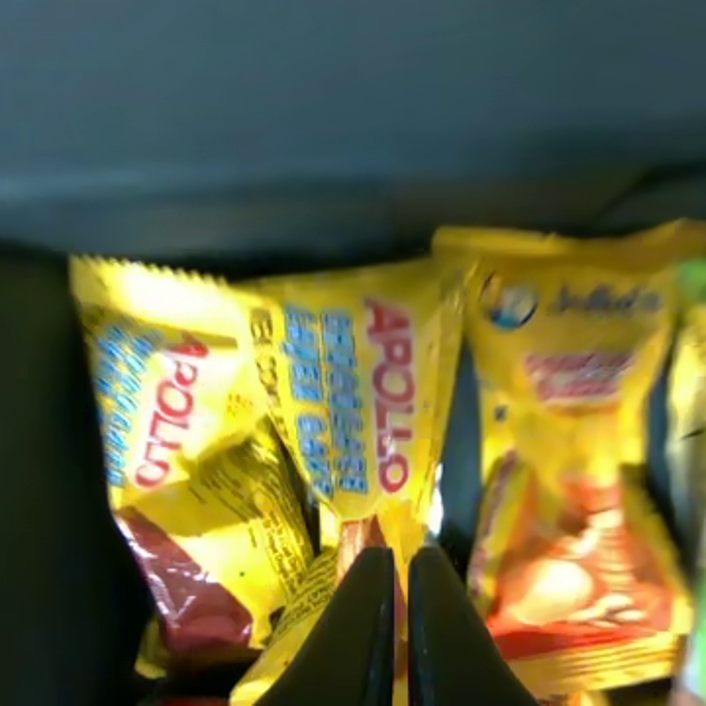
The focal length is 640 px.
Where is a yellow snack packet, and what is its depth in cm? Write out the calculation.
Location: (199, 473)
Edge pixels: (166, 271), (232, 656)
Apparent size = √((232 − 166)² + (656 − 271)²) = 391 px
Actual size ≈ 8.2 cm
Depth = focal length × actual size / apparent size = 640 × 8.2 / 391 = 13.4 cm
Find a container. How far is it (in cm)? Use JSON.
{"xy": [238, 138], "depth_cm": 9.4}
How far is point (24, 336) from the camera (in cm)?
12.3
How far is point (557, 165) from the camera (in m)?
0.097
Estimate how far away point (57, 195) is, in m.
0.098
